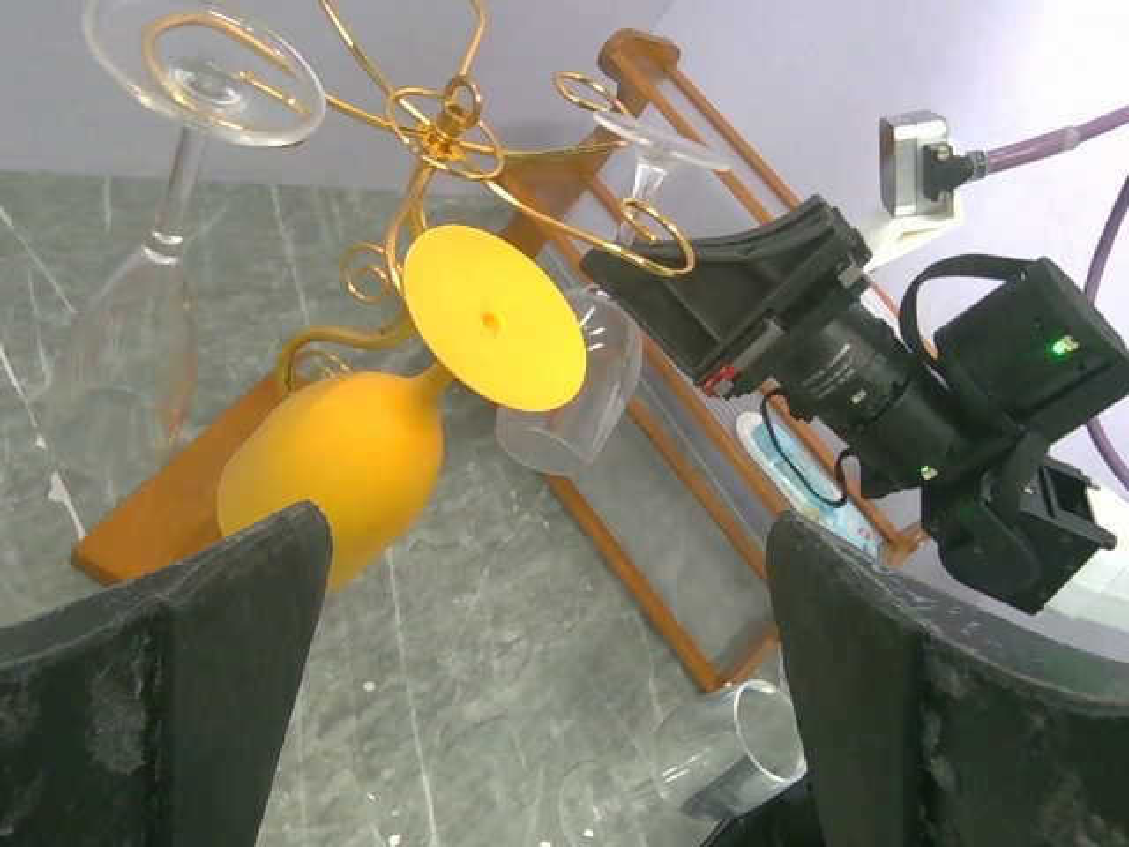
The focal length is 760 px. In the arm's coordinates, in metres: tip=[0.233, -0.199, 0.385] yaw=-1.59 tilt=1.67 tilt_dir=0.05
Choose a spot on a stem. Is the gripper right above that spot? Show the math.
Stem: at (164, 239)
Spot straight below the gripper: below the picture
Error right in the picture ≈ -0.110 m
Error up in the picture ≈ 0.160 m
Picture right, in the arm's axes = (cos(yaw), sin(yaw)) = (cos(-1.59), sin(-1.59)) = (-0.019, -1.000)
Picture up, in the arm's axes = (-sin(yaw), cos(yaw)) = (1.000, -0.019)
Move = error right · picture right + error up · picture up = -0.110 · (-0.019, -1.000) + 0.160 · (1.000, -0.019) = (0.162, 0.107) m
Goal = tip + move = (0.233, -0.199) + (0.162, 0.107) = (0.395, -0.092) m
Length of the move = √(0.162² + 0.107²) = 0.194 m
Lined up (within 0.02 m)? 0.194 ≥ 0.02, so no
